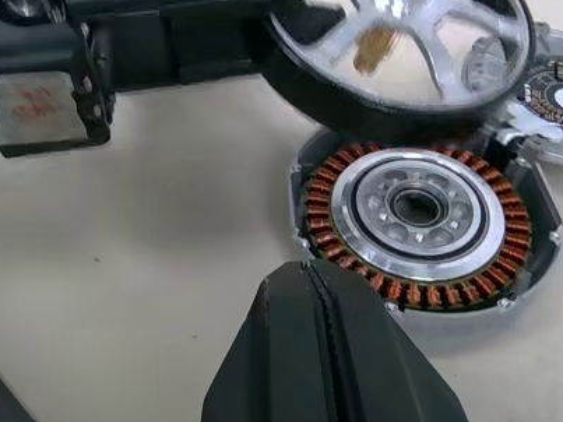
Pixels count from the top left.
Order the spot at pixel (71, 9) and the housing @ (423, 218) by distance to the camera: which is closest? -> the spot at pixel (71, 9)
Length of the straight line joining the rotor @ (400, 7) and the housing @ (423, 218)? -> 73 millimetres
The spot at pixel (528, 154) or the spot at pixel (361, 97): which one is farther away from the camera? -> the spot at pixel (528, 154)
How far away does the spot at pixel (328, 295) sit from the point where this was shot? -> 79 millimetres
In this picture, how far from the camera is the rotor @ (400, 7)? -> 148 millimetres
For the log: distance between the spot at pixel (457, 218) and the spot at pixel (169, 221)? -> 103 millimetres
